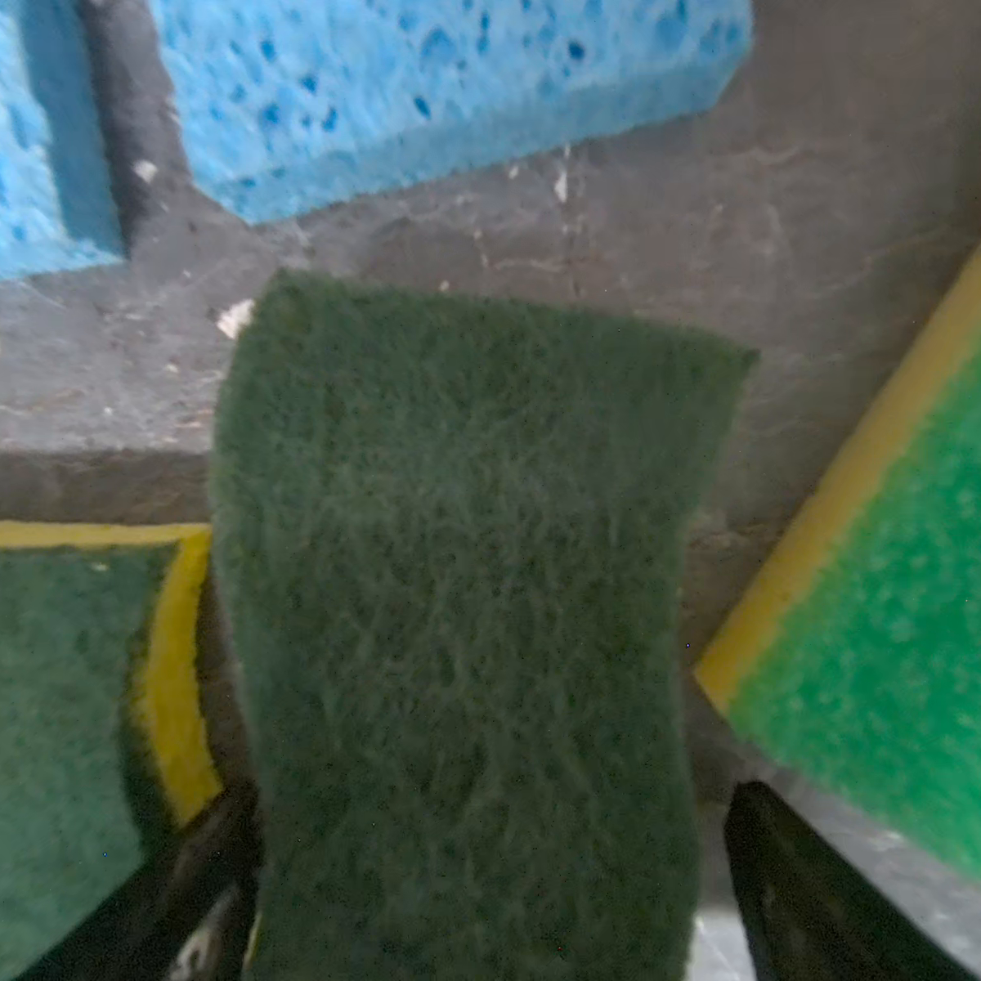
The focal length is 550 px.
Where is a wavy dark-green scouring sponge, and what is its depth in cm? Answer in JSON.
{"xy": [465, 461], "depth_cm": 7.3}
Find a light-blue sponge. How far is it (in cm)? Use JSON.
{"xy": [334, 100], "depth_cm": 7.3}
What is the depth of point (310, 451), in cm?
7.5
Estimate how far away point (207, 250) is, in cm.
9.3
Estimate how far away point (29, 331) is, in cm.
9.8
